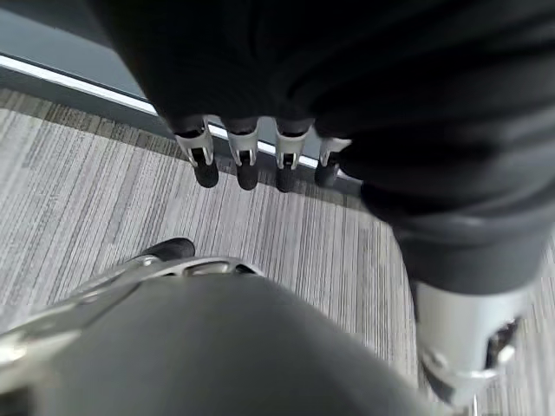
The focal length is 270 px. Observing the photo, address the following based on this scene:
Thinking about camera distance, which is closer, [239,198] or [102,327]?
[102,327]

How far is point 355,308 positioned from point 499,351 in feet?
1.99

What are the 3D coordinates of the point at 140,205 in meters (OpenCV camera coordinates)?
(-0.284, -0.035, 0.539)

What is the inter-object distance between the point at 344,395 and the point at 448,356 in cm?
4.4

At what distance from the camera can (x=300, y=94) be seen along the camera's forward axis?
74mm

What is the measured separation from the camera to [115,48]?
0.06 metres

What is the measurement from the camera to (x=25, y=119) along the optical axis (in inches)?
19.66

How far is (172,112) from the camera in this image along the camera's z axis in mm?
85

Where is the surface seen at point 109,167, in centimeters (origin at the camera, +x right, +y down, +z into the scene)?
(-34.1, -11.0, 53.5)

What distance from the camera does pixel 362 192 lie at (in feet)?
0.27

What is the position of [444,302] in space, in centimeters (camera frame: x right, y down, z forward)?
(4.9, 2.4, 8.3)

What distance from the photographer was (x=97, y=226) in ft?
1.66

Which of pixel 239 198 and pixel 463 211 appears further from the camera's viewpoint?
pixel 239 198

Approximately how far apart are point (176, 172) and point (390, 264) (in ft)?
1.91

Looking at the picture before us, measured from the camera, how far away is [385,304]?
2.276 ft

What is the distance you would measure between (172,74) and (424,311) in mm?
103

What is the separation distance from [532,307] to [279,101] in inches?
46.35

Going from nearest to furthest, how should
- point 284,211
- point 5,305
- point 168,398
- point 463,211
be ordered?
point 463,211 < point 168,398 < point 5,305 < point 284,211

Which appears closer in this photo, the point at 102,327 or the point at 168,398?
the point at 168,398

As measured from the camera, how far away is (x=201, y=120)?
0.399ft

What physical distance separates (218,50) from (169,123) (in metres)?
0.05

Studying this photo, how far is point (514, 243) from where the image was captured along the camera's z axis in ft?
0.21

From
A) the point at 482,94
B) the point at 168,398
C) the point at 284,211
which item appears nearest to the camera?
the point at 482,94
